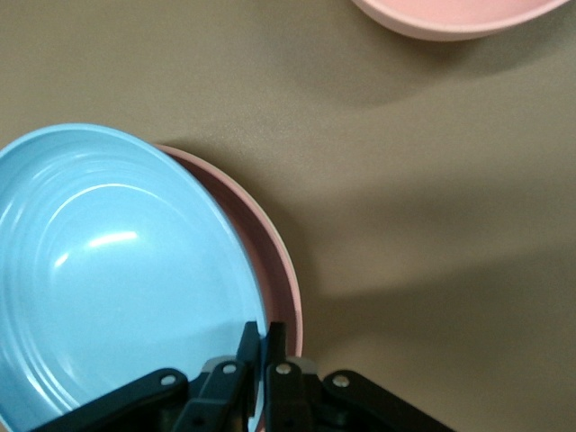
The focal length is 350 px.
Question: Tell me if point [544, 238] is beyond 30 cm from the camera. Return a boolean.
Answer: False

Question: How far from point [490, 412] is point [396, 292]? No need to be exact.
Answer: 9 cm

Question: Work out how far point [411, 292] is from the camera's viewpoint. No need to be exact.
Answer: 21 cm

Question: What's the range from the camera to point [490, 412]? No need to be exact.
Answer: 21 cm

